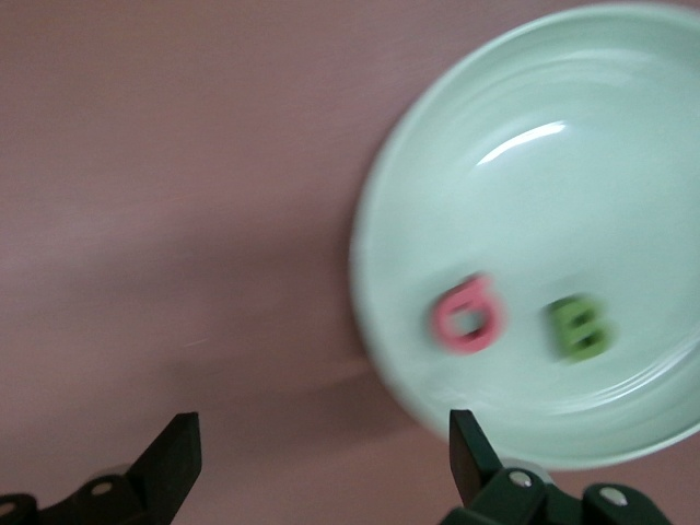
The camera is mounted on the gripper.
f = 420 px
To reach the pale green plate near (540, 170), the hand has to go right.
From the hand camera's perspective, the pale green plate is offset from the gripper centerline by 10 cm up.
In camera coordinates, the pale green plate has a depth of 19 cm.
